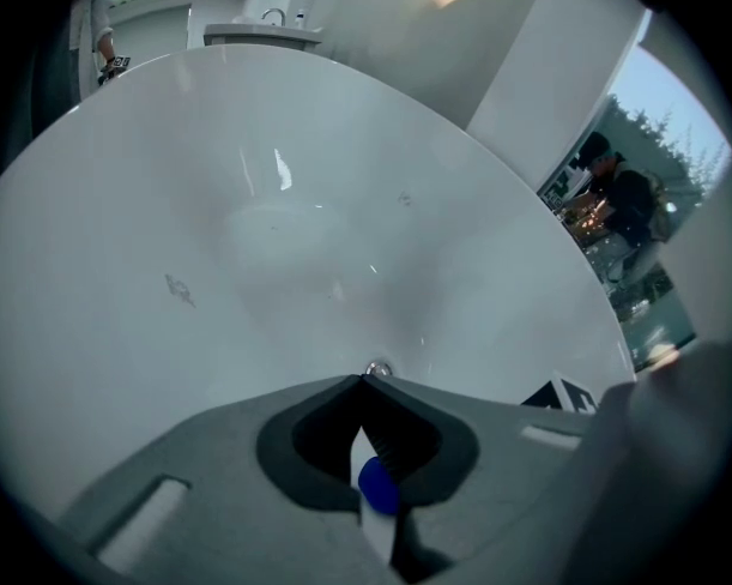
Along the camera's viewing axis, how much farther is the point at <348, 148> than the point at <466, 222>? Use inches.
4.2 inches
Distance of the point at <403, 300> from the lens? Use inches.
19.0 inches
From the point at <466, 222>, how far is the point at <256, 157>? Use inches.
27.2 inches
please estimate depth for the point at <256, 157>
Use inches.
19.0 inches
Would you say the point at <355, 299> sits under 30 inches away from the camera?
Yes
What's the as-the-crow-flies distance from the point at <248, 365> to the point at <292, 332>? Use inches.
5.0 inches
